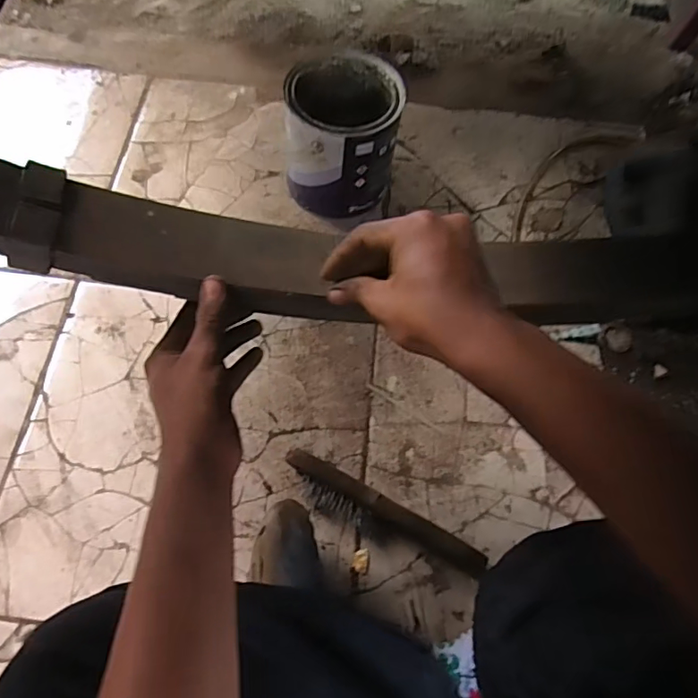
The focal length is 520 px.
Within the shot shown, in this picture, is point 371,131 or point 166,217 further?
point 371,131

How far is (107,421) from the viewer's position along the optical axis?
2.004 ft

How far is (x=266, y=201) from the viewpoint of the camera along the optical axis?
29.39 inches

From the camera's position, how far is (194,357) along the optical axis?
0.354 meters

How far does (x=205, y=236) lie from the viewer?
0.397m

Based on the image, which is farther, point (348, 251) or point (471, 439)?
point (471, 439)

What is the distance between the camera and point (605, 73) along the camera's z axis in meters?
0.861

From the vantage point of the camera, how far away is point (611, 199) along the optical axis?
29.68 inches

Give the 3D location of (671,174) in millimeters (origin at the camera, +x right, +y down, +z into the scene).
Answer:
(414, -225, 692)

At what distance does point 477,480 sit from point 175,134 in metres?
0.651

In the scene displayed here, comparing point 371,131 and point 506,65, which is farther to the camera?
point 506,65

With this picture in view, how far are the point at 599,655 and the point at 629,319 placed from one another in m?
0.438

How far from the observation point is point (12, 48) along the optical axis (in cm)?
80.6

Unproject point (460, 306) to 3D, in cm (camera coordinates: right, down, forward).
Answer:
(6.7, -2.6, 31.9)

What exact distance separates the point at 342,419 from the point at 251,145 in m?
0.441

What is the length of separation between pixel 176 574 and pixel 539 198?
0.706 metres

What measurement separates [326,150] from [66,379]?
0.418m

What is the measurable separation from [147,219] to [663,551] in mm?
386

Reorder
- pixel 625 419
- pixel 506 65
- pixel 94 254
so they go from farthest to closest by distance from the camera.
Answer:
1. pixel 506 65
2. pixel 94 254
3. pixel 625 419

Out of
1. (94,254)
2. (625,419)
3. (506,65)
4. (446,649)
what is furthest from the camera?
(506,65)

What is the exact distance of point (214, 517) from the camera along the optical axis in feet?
1.083

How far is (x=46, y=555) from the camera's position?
21.10 inches

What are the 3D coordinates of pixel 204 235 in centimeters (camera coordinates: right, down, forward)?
(-11.1, -8.6, 39.7)
